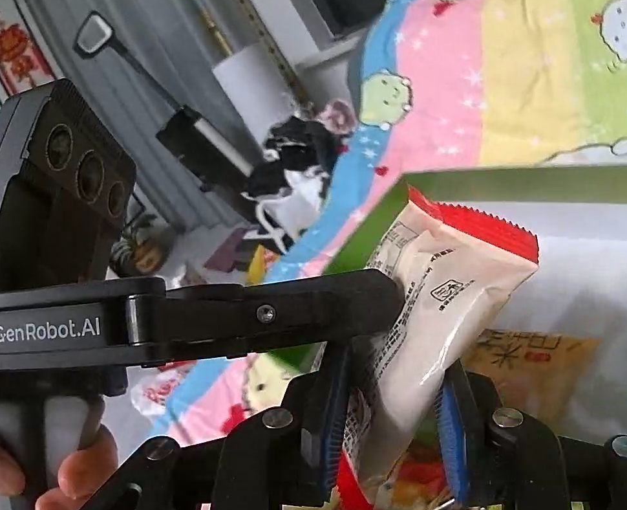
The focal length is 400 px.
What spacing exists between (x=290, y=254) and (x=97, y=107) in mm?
2040

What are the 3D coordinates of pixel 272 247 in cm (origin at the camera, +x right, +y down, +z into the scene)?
(-12.8, -2.2, 123.4)

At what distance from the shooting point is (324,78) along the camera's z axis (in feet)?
3.940

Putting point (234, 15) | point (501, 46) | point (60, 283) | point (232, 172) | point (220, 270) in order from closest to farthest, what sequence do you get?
point (60, 283)
point (501, 46)
point (234, 15)
point (232, 172)
point (220, 270)

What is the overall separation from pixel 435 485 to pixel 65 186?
0.233m

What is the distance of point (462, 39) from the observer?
40.0 cm

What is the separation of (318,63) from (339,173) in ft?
2.752

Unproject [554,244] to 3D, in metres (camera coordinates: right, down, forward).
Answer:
(0.189, -0.007, 0.274)

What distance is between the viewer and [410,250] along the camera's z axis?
110 mm

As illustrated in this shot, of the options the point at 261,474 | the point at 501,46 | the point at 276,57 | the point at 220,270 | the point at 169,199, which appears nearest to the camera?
the point at 261,474

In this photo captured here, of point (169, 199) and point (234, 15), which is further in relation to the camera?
point (169, 199)

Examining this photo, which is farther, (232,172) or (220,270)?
(220,270)

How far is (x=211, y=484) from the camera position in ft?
0.223

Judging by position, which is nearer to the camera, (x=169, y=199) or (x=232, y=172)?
(x=232, y=172)

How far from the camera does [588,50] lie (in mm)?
294

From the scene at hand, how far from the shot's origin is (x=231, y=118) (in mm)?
1412

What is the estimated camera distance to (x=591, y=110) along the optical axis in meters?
0.311

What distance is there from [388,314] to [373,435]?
0.036m

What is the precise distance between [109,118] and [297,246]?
197.2cm

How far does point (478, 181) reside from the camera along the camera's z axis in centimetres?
29.2

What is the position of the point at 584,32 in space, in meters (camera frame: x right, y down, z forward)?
(0.267, -0.231, 0.291)

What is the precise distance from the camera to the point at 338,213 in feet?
1.568

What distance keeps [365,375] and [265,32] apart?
1.319 m
